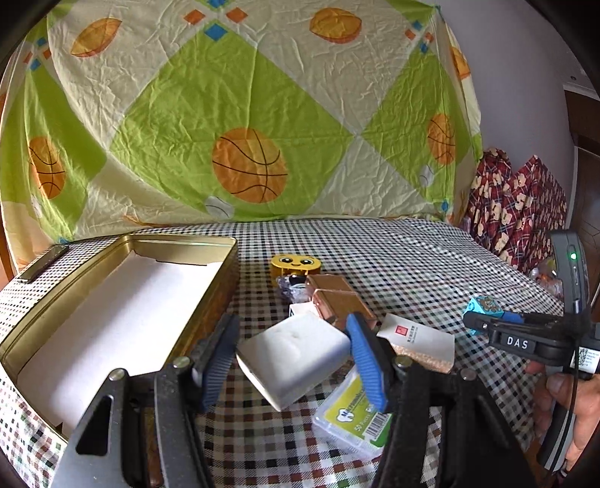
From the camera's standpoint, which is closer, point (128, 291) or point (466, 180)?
point (128, 291)

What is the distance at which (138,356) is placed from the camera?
0.150 meters

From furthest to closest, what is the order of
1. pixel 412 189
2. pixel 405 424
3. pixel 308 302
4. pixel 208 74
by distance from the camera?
1. pixel 412 189
2. pixel 208 74
3. pixel 308 302
4. pixel 405 424

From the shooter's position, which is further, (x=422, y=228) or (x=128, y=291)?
(x=422, y=228)

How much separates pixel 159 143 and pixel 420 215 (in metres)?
0.678

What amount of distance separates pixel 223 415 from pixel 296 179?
17.43 inches

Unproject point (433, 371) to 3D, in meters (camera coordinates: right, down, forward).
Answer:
(0.053, 0.048, 0.069)

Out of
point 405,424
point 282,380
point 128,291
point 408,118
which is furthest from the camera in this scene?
point 408,118

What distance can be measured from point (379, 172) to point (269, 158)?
0.271 m

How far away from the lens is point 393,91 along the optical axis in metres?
0.456

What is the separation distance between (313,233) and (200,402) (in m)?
0.418

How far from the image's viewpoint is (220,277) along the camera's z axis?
0.219 metres

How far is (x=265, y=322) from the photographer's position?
0.224 meters

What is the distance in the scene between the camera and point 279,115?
41.4cm

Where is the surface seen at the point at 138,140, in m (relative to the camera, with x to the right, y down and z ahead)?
(-0.314, -0.211, 0.342)

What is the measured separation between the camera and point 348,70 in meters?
0.410

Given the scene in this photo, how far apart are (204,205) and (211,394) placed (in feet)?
1.474

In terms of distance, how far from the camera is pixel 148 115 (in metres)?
0.329

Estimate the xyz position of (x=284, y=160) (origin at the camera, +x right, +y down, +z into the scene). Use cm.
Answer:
(-3.0, -17.2, 45.6)

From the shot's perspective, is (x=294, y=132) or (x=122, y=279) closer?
(x=122, y=279)

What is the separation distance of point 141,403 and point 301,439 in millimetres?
108

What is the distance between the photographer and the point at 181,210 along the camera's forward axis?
0.452 meters

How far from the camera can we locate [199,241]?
0.294 m
